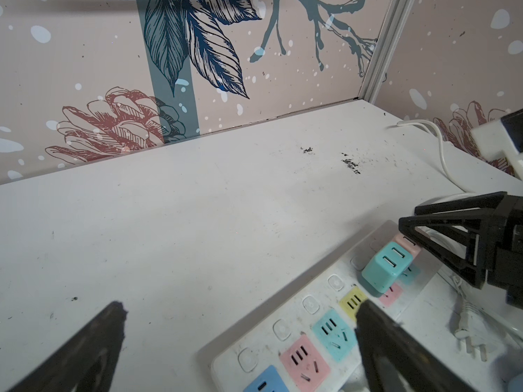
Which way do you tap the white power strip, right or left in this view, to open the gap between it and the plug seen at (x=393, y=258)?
left
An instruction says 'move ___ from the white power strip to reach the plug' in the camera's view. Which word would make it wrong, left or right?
left
